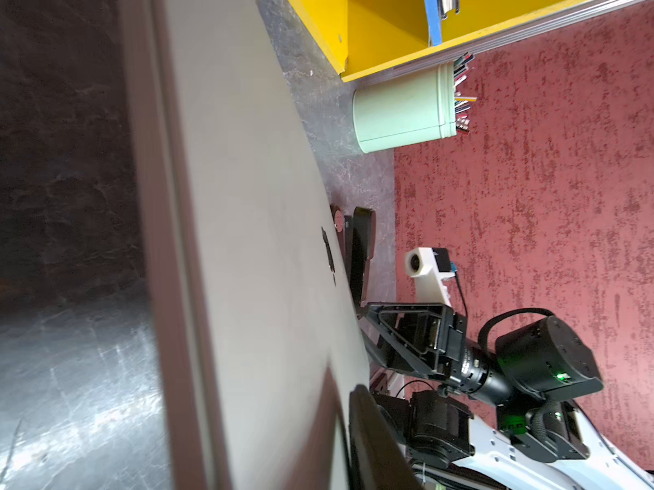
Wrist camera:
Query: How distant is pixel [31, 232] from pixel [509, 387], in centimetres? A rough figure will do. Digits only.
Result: 41
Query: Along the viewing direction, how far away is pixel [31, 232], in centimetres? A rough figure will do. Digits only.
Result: 11
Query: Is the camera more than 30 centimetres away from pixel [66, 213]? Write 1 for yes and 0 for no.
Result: 0
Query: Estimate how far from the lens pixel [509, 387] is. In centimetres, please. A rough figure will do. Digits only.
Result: 31
